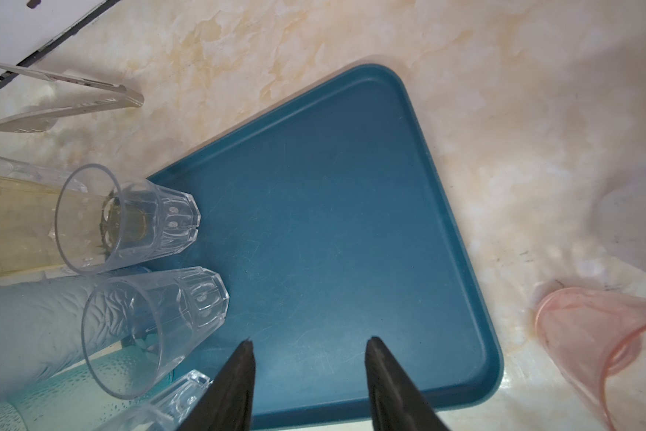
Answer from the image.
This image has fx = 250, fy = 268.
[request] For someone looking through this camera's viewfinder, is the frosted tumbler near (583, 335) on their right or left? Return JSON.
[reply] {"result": "right"}
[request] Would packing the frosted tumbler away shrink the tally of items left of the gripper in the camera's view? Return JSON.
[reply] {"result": "no"}
